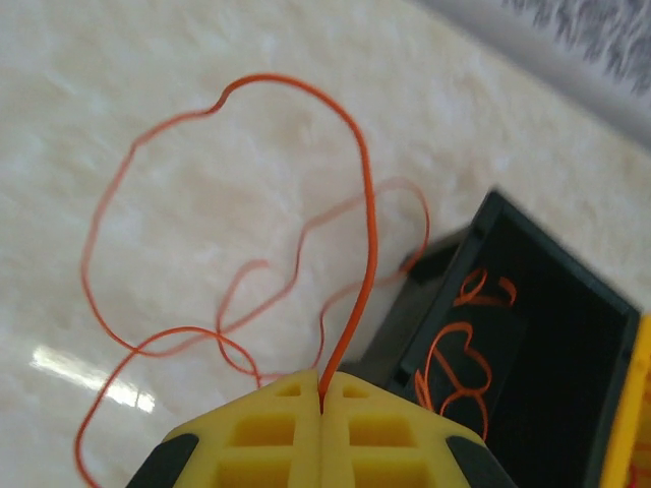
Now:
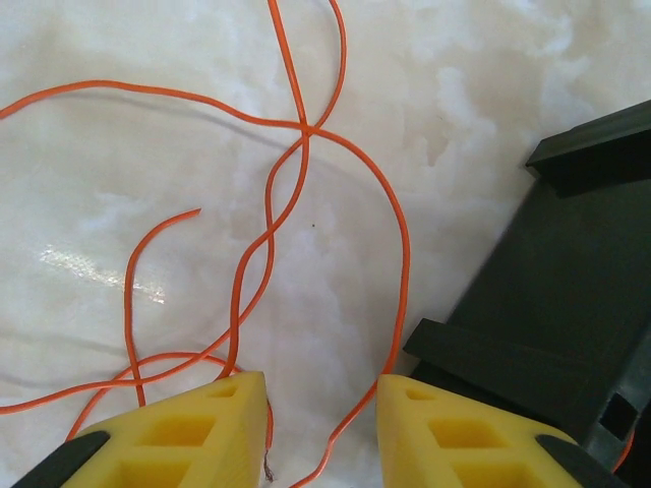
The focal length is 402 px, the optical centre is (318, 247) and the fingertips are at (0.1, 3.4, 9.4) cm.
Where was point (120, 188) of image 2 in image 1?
[216, 241]
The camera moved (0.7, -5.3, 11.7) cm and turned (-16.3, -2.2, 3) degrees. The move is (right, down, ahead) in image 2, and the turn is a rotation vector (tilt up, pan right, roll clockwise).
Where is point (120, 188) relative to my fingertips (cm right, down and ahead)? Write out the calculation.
In image 1: (216, 241)
Lens distortion: small
With the camera's turn undone = (216, 241) rotated by (16.3, 2.2, -3) degrees = (225, 129)
Shift in x = 225 - 120 = 105 px
Pixels from centre = 225 - 318 = -93 px
Depth = (focal length * move right - pixels from centre * move ahead) / shift = (402 * 0.7 - (-93) * 11.7) / 105 = (281.4 - (-1088.1)) / 105 = 1369.5 / 105 = 13.0 cm
Right of the camera = (x - centre x) * depth / focal length = (120 - 318) * 13.0 / 402 = -6.4 cm
Down from the camera = (y - centre y) * depth / focal length = (188 - 247) * 13.0 / 402 = -1.9 cm
Offset = (right, down, depth) - fingertips = (-6.4, -1.9, 13.0) - (0.1, 3.4, 9.4) = (-6.5, -5.3, 3.6) cm
Is that point where the fingertips would close? no
